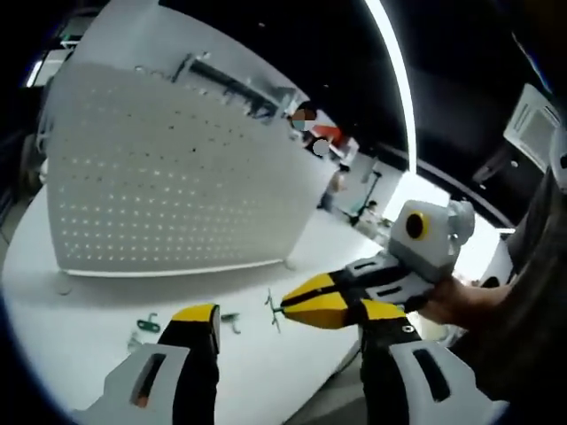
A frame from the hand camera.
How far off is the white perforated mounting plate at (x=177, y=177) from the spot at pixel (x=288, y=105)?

approximately 109.5 inches

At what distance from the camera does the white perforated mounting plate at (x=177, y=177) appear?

approximately 11.1 inches

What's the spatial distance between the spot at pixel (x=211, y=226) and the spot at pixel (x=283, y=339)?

approximately 11.6 inches

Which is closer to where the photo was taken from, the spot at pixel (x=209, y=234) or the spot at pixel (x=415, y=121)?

the spot at pixel (x=209, y=234)

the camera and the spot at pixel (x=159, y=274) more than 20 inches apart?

no

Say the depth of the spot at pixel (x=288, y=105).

approximately 99.5 inches

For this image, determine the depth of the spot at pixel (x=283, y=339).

approximately 13.6 inches

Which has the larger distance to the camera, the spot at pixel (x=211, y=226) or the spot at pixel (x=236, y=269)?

the spot at pixel (x=236, y=269)

